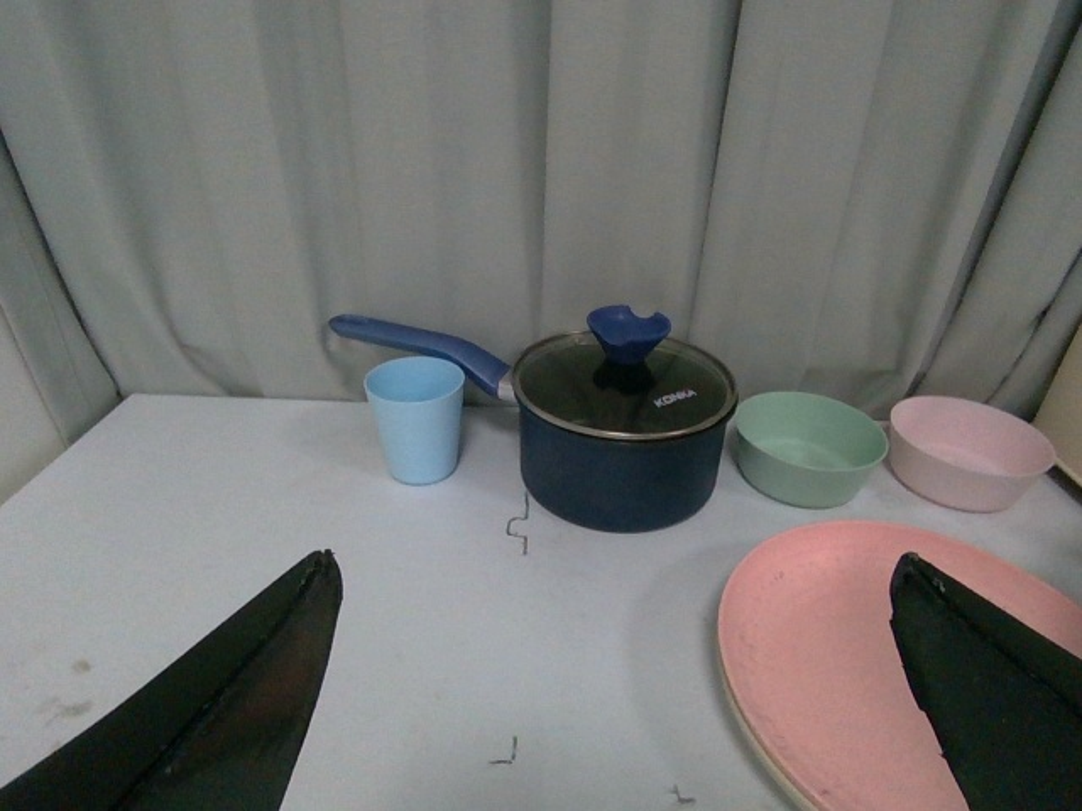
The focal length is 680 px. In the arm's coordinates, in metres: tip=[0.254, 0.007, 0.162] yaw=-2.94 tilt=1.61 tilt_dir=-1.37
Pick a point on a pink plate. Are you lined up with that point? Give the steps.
Pink plate: pixel (820, 696)
Spot straight below the gripper: below the image
Gap right in the image ~ 0.157 m
Gap up in the image ~ 0.175 m
Image right, in the arm's axes = (cos(yaw), sin(yaw)) = (cos(-2.94), sin(-2.94)) = (-0.980, -0.200)
Image up, in the arm's axes = (-sin(yaw), cos(yaw)) = (0.200, -0.980)
Move = gap right * image right + gap up * image up = 0.157 * (-0.980, -0.200) + 0.175 * (0.200, -0.980) = (-0.119, -0.203) m
New position = tip + move = (0.254, 0.007) + (-0.119, -0.203) = (0.135, -0.196) m
Distance to move = sqrt((-0.119)**2 + (-0.203)**2) = 0.235 m
Lined up (within 0.02 m)? 0.235 >= 0.02, so no
